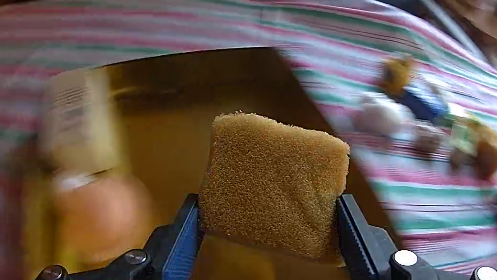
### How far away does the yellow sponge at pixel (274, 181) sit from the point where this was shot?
11.3 cm.

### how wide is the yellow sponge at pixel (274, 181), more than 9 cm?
No.

